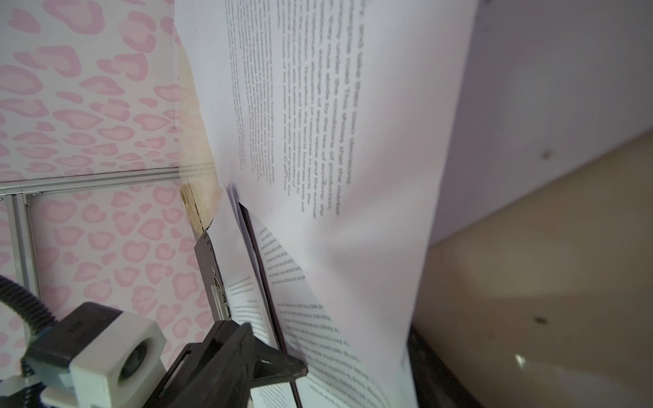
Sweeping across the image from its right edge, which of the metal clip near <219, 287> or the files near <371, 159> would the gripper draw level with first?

the files

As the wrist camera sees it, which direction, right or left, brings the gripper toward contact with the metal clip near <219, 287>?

left

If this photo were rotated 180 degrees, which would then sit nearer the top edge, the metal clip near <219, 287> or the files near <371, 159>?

the metal clip

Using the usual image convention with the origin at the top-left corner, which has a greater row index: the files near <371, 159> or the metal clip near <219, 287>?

the metal clip

